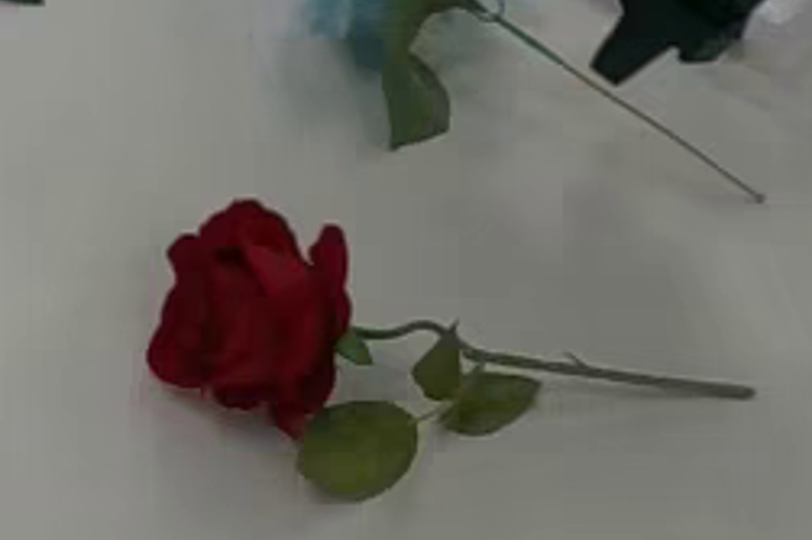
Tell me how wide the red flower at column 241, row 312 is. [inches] Approximately 2.8 inches.
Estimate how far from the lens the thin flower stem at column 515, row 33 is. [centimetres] Approximately 76.5 centimetres.
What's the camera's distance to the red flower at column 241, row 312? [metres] Approximately 0.491 metres.
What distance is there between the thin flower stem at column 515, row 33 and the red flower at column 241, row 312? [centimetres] Approximately 37.3 centimetres.
